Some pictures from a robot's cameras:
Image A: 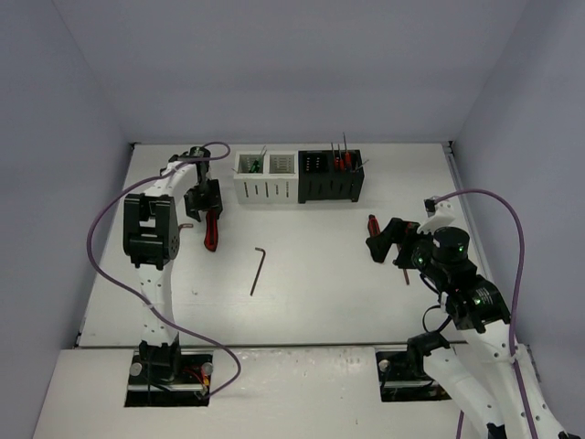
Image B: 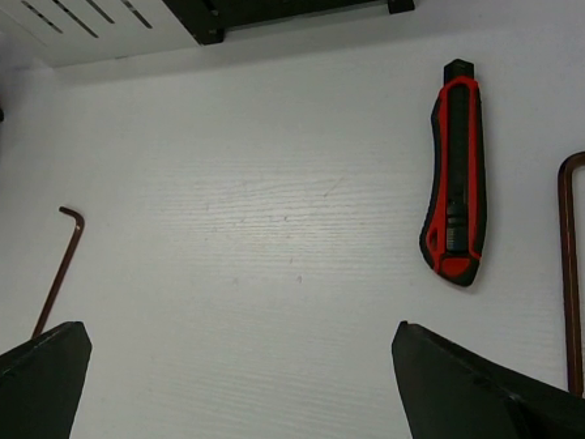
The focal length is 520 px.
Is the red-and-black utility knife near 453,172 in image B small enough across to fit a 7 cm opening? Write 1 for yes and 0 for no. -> 1
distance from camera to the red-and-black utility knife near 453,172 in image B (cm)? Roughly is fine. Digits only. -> 34
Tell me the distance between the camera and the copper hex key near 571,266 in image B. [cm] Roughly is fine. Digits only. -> 31
